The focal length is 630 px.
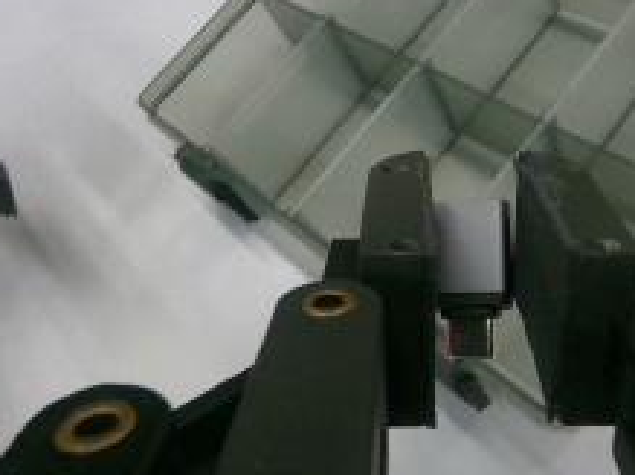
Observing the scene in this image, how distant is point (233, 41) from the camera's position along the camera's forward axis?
0.257 metres

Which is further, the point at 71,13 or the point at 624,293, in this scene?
the point at 71,13

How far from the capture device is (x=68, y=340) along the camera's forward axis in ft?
0.906

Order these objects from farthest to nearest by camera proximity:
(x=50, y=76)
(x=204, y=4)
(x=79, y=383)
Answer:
1. (x=50, y=76)
2. (x=204, y=4)
3. (x=79, y=383)

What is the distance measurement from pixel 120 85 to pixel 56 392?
0.510 feet

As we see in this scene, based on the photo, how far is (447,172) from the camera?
0.223 m

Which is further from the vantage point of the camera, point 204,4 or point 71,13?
point 71,13

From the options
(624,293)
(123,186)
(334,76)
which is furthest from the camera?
(123,186)

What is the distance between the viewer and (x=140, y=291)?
0.269 metres

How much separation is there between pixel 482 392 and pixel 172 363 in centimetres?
12.3

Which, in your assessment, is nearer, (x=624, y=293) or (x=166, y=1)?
(x=624, y=293)

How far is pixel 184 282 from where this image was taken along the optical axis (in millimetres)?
260

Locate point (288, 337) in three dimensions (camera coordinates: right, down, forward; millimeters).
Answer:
(-3, 11, 69)

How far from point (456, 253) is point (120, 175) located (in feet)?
0.787

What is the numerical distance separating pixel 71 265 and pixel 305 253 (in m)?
0.117

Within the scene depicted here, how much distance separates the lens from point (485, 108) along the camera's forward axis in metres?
0.186

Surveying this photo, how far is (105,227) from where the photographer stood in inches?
11.63

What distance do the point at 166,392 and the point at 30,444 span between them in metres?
0.186

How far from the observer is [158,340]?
9.96 inches

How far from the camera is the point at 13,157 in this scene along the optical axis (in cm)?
35.3

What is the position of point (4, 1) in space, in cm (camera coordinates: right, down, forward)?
(-19.7, -15.2, 43.9)

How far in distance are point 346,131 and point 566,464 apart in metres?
0.149

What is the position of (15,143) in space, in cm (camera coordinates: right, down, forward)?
(-15.4, -5.0, 35.8)
